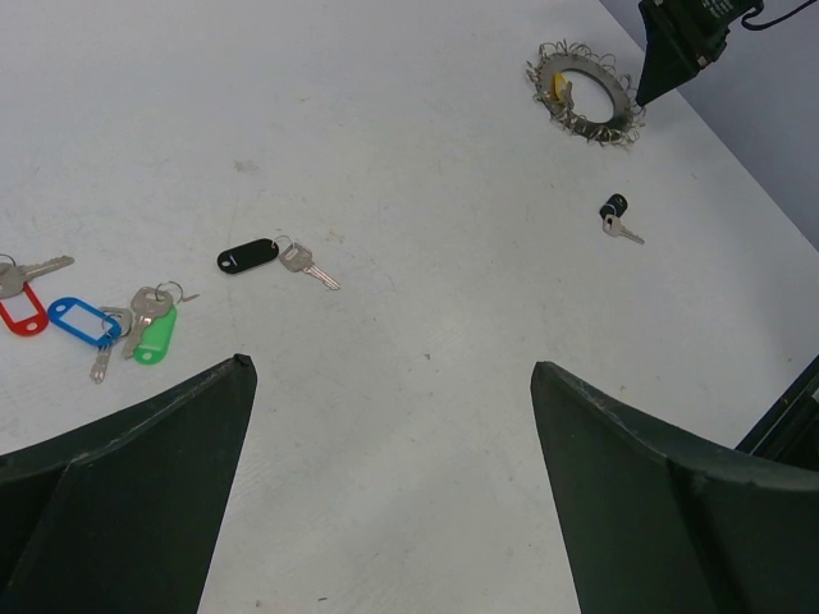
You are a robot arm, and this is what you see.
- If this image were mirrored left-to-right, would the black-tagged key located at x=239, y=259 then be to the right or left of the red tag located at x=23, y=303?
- left
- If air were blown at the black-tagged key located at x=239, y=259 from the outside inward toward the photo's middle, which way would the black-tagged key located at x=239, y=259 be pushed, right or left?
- right
